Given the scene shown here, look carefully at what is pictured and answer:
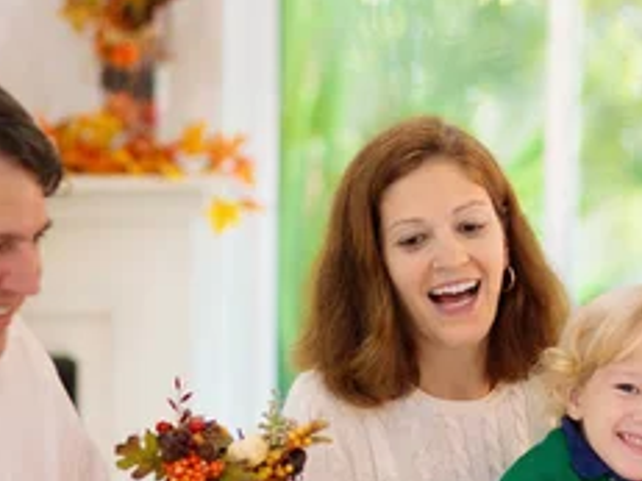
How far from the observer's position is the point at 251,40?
5349 mm

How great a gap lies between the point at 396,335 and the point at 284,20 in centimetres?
228

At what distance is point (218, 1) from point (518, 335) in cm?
208

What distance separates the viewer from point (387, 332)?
10.5 ft

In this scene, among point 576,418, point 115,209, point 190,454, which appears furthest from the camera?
point 115,209

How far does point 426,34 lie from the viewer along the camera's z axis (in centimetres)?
534

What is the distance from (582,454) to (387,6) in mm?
2629

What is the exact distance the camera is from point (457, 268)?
311 centimetres

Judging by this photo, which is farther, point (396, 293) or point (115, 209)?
point (115, 209)

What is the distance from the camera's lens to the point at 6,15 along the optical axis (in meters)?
5.22

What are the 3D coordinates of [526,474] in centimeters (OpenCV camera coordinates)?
(29, 32, 289)

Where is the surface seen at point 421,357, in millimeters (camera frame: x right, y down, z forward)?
(156, 182, 3265)

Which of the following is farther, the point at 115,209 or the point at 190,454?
the point at 115,209

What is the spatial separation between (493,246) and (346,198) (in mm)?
257

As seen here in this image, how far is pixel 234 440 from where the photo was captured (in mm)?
2468

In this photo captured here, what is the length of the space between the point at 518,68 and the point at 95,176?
1116 millimetres

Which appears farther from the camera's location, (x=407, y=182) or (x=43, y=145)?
(x=407, y=182)

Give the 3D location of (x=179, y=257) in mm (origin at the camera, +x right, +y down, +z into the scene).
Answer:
(-338, 41, 5045)

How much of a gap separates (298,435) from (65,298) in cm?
269

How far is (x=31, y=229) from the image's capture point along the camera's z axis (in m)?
2.33

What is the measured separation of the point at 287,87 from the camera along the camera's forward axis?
5.37 m

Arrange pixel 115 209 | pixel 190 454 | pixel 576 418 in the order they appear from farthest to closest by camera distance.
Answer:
pixel 115 209
pixel 576 418
pixel 190 454

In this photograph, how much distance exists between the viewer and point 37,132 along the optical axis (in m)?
2.36
